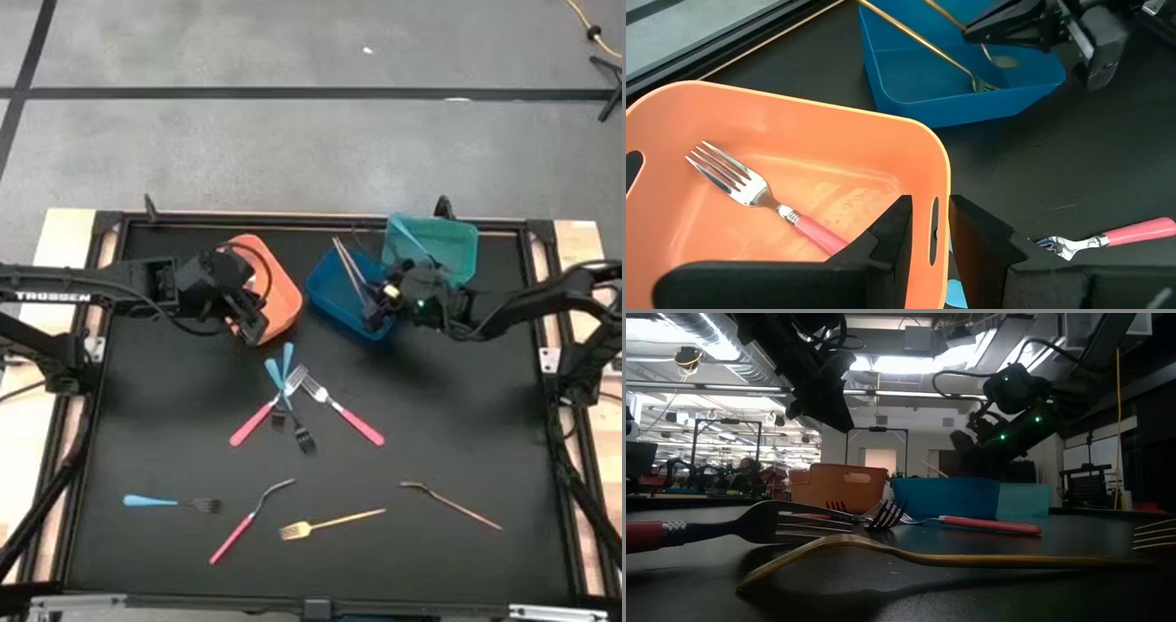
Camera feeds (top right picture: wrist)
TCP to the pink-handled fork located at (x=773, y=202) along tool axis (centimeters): 10.8
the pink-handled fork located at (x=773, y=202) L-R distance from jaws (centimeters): 11.9 left
